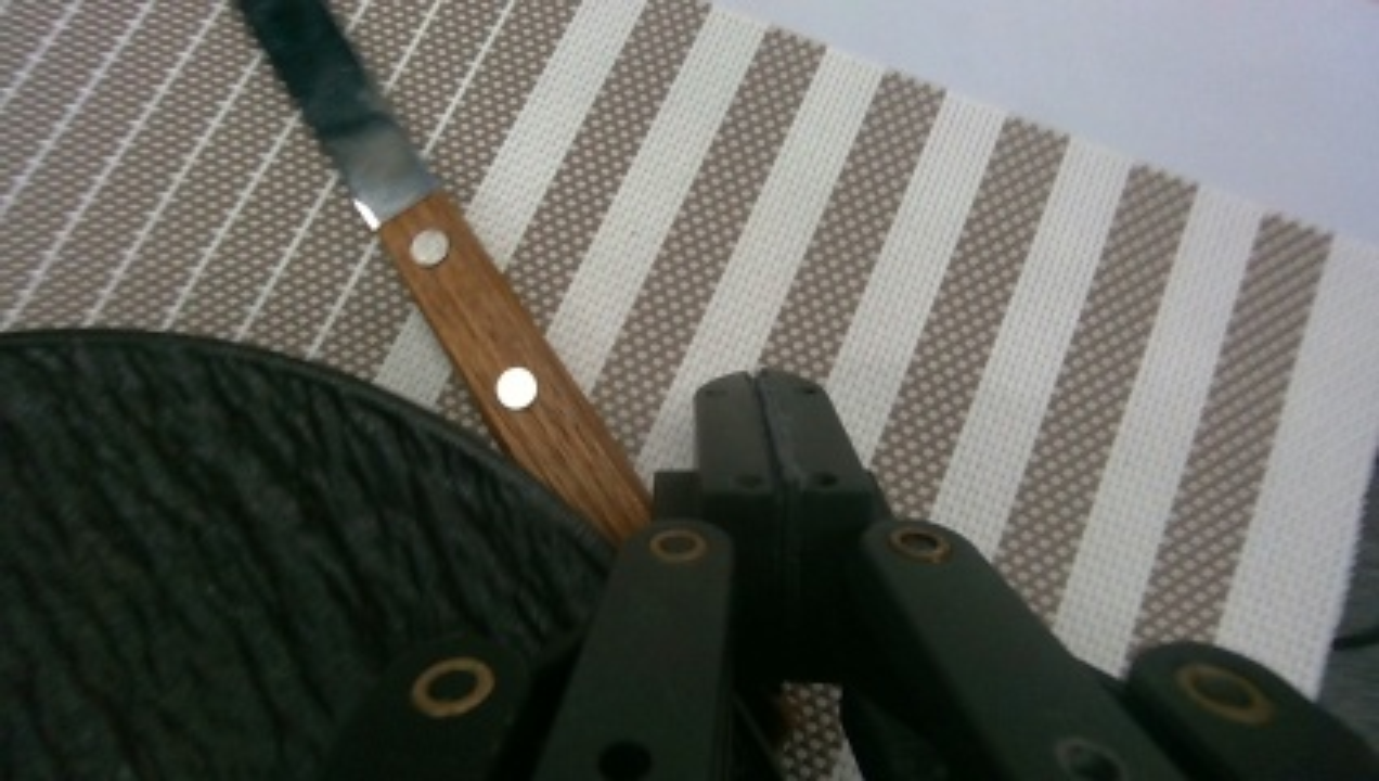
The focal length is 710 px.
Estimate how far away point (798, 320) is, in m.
0.116
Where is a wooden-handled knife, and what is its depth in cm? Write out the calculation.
Pixel: (489, 369)
Edge pixels: (404, 285), (475, 239)
Apparent size = √((475 − 404)² + (285 − 239)²) = 85 px
True size ≈ 1.3 cm
Depth = focal length × true size / apparent size = 710 × 1.3 / 85 = 10.9 cm
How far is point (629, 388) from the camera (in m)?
0.114
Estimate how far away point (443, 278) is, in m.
0.109
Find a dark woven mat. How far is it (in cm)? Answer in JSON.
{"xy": [209, 551], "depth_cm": 9.5}
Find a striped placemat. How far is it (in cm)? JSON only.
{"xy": [1006, 294], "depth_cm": 11.6}
